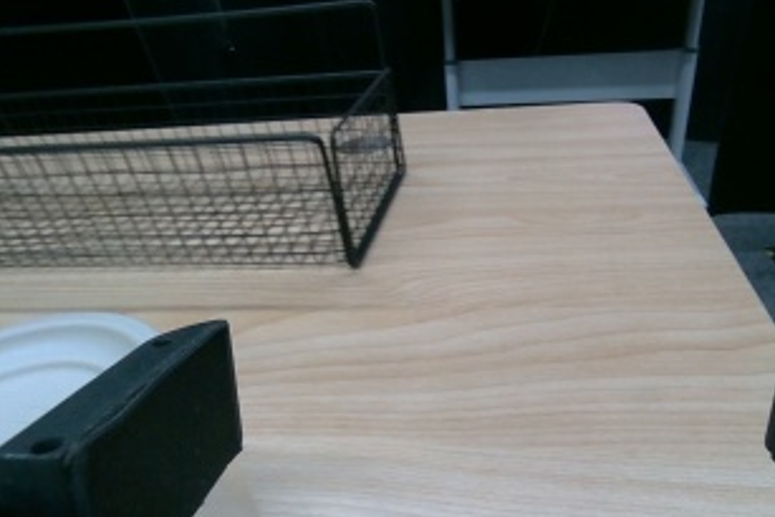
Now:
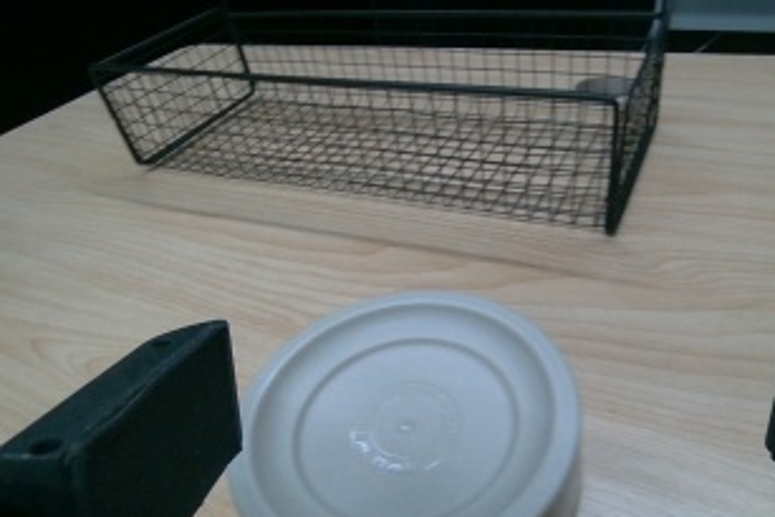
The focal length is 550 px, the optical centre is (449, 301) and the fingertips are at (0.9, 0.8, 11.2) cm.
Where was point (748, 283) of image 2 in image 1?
[474, 290]
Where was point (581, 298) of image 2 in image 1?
[322, 329]
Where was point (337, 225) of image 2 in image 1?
[72, 301]
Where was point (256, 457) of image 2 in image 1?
out of view
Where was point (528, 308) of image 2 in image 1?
[270, 347]
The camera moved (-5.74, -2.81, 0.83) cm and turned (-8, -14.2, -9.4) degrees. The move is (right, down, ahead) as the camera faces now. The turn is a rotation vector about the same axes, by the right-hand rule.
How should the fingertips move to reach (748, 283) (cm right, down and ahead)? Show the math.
Match in image 1: (474, 290)
Lens distortion: small
Without the rotation = (474, 290) rotated by (8, 14.2, 9.4) degrees = (624, 226)
Parallax in x = 624 − 748 = -124 px
Pixels from centre = 624 − 449 = 175 px
Depth = (focal length × move right − pixels from centre × move ahead) ÷ parallax = (550 × (-5.74) − 175 × 0.83) ÷ (-124) = (-3157 − 145.25) ÷ (-124) = -3302.25 ÷ (-124) = 26.6 cm
Right of the camera = (x − centre x) × depth ÷ focal length = (748 − 449) × 26.6 ÷ 550 = 14.5 cm
Down from the camera = (y − centre y) × depth ÷ focal length = (283 − 301) × 26.6 ÷ 550 = -0.9 cm
From the fingertips = (right, down, depth) − fingertips = (14.5, -0.9, 26.6) − (0.9, 0.8, 11.2) = (13.6, -1.7, 15.4) cm
Between the fingers? no
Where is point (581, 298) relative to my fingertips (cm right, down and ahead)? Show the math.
Match in image 1: (322, 329)
Lens distortion: small
Without the rotation = (322, 329) rotated by (8, 14.2, 9.4) degrees = (463, 243)
Parallax in x = 463 − 581 = -118 px
Pixels from centre = 463 − 449 = 14 px
Depth = (focal length × move right − pixels from centre × move ahead) ÷ parallax = (550 × (-5.74) − 14 × 0.83) ÷ (-118) = (-3157 − 11.62) ÷ (-118) = -3168.62 ÷ (-118) = 26.9 cm
Right of the camera = (x − centre x) × depth ÷ focal length = (581 − 449) × 26.9 ÷ 550 = 6.5 cm
Down from the camera = (y − centre y) × depth ÷ focal length = (298 − 301) × 26.9 ÷ 550 = -0.1 cm
From the fingertips = (right, down, depth) − fingertips = (6.5, -0.1, 26.9) − (0.9, 0.8, 11.2) = (5.6, -0.9, 15.7) cm
Between the fingers? no
